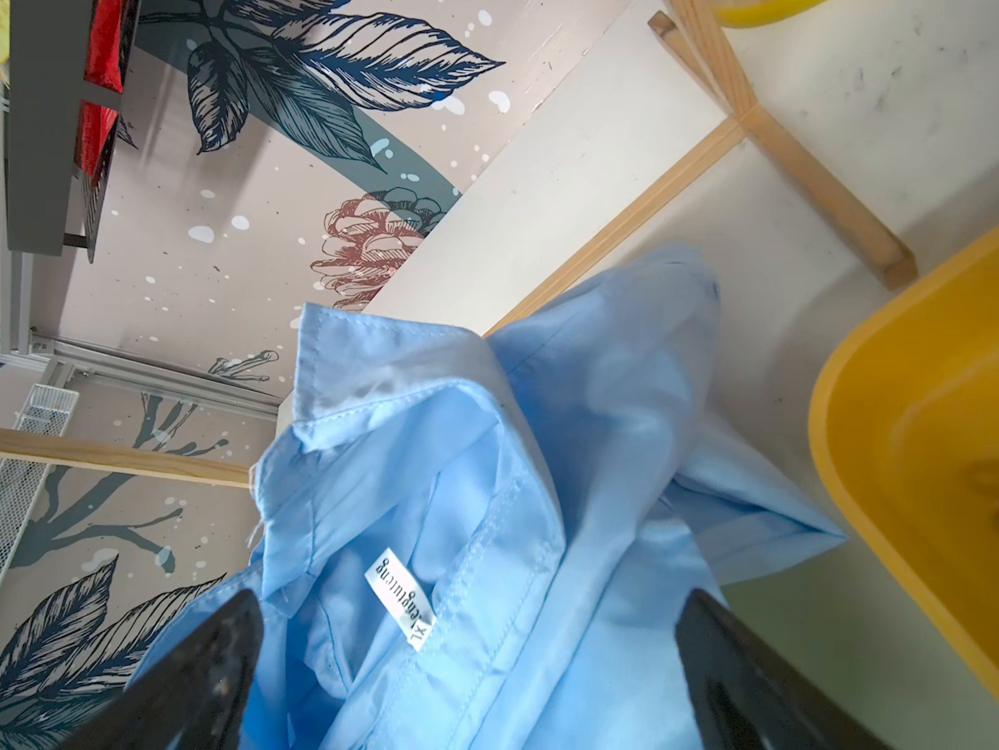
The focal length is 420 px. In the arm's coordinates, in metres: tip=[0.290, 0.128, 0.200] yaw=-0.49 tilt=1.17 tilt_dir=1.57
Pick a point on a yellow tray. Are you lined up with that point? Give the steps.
Yellow tray: pixel (936, 407)
Where the gripper would land if lowered vertically: (650, 610)
Offset right in the picture ≈ 0.092 m
Offset up in the picture ≈ 0.070 m
Picture right, in the arm's axes = (cos(yaw), sin(yaw)) = (cos(-0.49), sin(-0.49)) = (0.882, -0.471)
Picture up, in the arm's axes = (-sin(yaw), cos(yaw)) = (0.471, 0.882)
Move = offset right × picture right + offset up × picture up = 0.092 × (0.882, -0.471) + 0.070 × (0.471, 0.882) = (0.114, 0.018) m
Goal = tip + move = (0.290, 0.128) + (0.114, 0.018) = (0.404, 0.146) m
Distance to move = √(0.114² + 0.018²) = 0.115 m
Lined up (within 0.02 m)? 0.115 ≥ 0.02, so no
